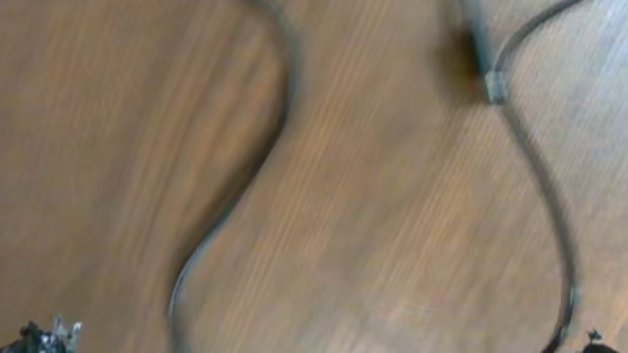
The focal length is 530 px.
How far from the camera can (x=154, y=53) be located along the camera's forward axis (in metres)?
0.192

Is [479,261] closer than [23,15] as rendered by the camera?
No

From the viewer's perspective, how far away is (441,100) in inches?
7.90

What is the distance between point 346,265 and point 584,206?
0.325ft

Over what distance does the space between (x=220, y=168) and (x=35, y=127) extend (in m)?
0.068

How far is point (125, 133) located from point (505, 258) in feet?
0.510

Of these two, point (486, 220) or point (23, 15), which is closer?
point (23, 15)

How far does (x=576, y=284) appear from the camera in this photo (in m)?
0.218

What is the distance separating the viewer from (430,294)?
0.215 meters

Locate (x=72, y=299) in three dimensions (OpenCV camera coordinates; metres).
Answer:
(-0.093, 0.047, 0.206)

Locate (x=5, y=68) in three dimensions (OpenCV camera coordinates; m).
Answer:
(-0.109, -0.038, 0.190)

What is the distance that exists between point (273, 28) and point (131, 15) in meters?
0.050

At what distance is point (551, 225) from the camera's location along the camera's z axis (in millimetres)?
212

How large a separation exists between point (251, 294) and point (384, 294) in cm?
5.3

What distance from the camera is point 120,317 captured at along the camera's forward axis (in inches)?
8.22

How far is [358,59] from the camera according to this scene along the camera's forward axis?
0.644 feet

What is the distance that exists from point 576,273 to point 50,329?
212mm

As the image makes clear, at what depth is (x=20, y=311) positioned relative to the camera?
20.6 centimetres

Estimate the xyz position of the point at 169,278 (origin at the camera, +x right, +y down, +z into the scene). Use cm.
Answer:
(-5.6, 3.9, 20.7)

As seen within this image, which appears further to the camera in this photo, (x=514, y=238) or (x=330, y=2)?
(x=514, y=238)

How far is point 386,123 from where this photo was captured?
0.201m
